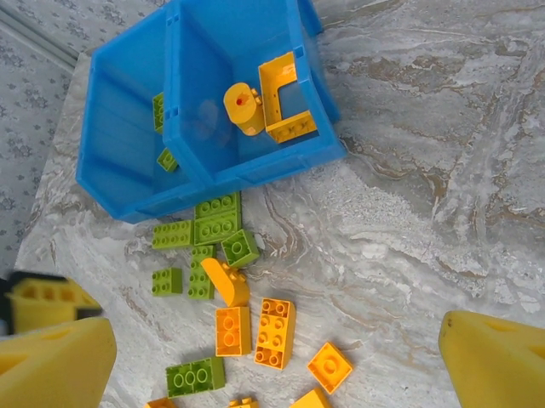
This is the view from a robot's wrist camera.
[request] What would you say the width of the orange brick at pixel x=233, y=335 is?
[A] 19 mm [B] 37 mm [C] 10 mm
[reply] B
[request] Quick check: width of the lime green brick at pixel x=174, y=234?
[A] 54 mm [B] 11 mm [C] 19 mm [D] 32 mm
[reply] D
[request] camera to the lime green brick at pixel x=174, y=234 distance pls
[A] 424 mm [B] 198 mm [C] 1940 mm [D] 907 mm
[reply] A
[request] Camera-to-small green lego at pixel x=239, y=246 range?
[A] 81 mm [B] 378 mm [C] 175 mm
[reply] B
